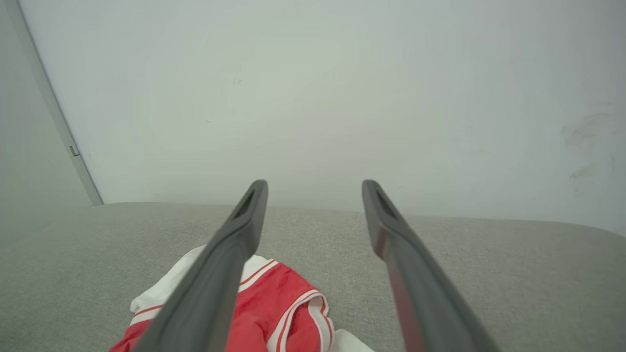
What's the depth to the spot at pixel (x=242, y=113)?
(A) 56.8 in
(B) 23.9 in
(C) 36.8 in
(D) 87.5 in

B

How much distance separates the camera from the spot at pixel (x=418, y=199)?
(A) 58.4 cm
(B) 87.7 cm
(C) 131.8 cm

A

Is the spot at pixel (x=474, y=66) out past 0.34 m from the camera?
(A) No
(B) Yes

B

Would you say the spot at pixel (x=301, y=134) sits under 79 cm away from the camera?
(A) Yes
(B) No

A

